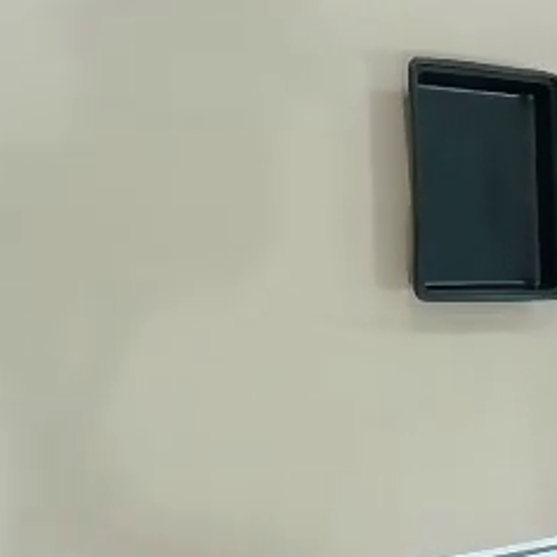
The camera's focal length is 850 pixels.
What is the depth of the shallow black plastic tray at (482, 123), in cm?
69.2
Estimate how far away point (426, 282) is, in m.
0.640
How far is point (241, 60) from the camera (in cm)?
61.6
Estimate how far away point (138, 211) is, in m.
0.593
